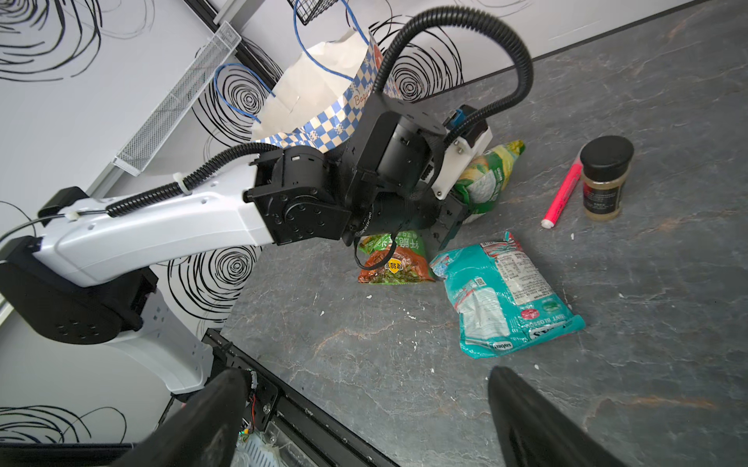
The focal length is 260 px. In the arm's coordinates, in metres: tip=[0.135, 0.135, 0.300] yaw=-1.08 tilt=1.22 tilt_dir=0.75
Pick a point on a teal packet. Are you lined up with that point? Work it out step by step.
Teal packet: pixel (505, 295)
Where the gripper would land, going straight down: (517, 427)
Error right in the picture ≈ 0.035 m, ignoring height (the point only appears left of the landing spot because of the viewpoint)
Error up in the picture ≈ 0.121 m
Picture right, in the arm's axes = (cos(yaw), sin(yaw)) = (cos(-1.08), sin(-1.08)) = (0.471, -0.882)
Picture up, in the arm's axes = (-sin(yaw), cos(yaw)) = (0.882, 0.471)
Move = error right · picture right + error up · picture up = 0.035 · (0.471, -0.882) + 0.121 · (0.882, 0.471) = (0.123, 0.026) m
Target = tip + move = (0.135, 0.135) + (0.123, 0.026) = (0.258, 0.161) m
Length of the move = √(0.123² + 0.026²) = 0.126 m
Lined up (within 0.02 m)? 0.126 ≥ 0.02, so no
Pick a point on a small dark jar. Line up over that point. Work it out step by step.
Small dark jar: pixel (605, 178)
Where the gripper would land, going straight down: (517, 427)
Error right in the picture ≈ 0.165 m
Error up in the picture ≈ 0.191 m
Picture right, in the arm's axes = (cos(yaw), sin(yaw)) = (cos(-1.08), sin(-1.08)) = (0.471, -0.882)
Picture up, in the arm's axes = (-sin(yaw), cos(yaw)) = (0.882, 0.471)
Move = error right · picture right + error up · picture up = 0.165 · (0.471, -0.882) + 0.191 · (0.882, 0.471) = (0.246, -0.056) m
Target = tip + move = (0.135, 0.135) + (0.246, -0.056) = (0.381, 0.079) m
Length of the move = √(0.246² + (-0.056)²) = 0.252 m
Lined up already (within 0.02 m)? 0.252 ≥ 0.02, so no
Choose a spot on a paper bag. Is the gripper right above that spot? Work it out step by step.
Paper bag: pixel (323, 117)
Where the gripper would land, going straight down: (517, 427)
Error right in the picture ≈ -0.090 m
Error up in the picture ≈ 0.315 m
Picture right, in the arm's axes = (cos(yaw), sin(yaw)) = (cos(-1.08), sin(-1.08)) = (0.471, -0.882)
Picture up, in the arm's axes = (-sin(yaw), cos(yaw)) = (0.882, 0.471)
Move = error right · picture right + error up · picture up = -0.090 · (0.471, -0.882) + 0.315 · (0.882, 0.471) = (0.235, 0.228) m
Target = tip + move = (0.135, 0.135) + (0.235, 0.228) = (0.370, 0.363) m
Length of the move = √(0.235² + 0.228²) = 0.327 m
Lined up (within 0.02 m)? 0.327 ≥ 0.02, so no
